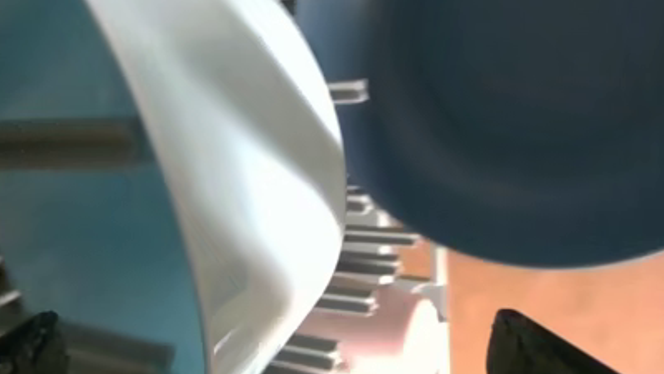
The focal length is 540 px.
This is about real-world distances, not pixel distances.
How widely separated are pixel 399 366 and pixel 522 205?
0.418 ft

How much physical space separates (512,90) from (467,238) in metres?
0.072

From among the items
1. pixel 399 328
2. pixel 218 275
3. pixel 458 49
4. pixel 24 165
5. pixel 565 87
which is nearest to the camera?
pixel 218 275

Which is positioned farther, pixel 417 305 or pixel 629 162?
pixel 417 305

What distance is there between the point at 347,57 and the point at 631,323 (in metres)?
0.427

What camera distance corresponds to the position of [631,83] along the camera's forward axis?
235 millimetres

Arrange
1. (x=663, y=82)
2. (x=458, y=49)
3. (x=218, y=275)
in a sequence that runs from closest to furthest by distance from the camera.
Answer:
(x=218, y=275) < (x=663, y=82) < (x=458, y=49)

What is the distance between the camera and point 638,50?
0.231 m

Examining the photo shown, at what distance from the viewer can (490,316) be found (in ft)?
1.941

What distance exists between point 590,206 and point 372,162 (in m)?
0.097

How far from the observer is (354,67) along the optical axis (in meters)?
0.279

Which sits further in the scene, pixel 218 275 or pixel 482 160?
pixel 482 160

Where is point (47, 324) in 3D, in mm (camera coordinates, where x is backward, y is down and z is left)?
(-84, 23, 47)

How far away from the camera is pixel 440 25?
0.890ft

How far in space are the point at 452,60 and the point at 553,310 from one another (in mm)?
382

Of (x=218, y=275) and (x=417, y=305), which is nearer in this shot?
(x=218, y=275)

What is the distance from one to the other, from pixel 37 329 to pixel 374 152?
212 mm

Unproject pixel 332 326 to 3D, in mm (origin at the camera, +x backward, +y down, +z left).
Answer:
(-341, 86, 1)

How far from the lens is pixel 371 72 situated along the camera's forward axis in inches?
11.10

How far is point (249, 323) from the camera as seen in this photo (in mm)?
101

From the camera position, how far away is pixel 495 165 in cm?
26.2

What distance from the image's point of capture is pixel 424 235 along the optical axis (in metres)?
0.262

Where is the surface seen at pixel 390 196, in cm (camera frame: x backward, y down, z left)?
(-27.0, 0.5, -2.8)
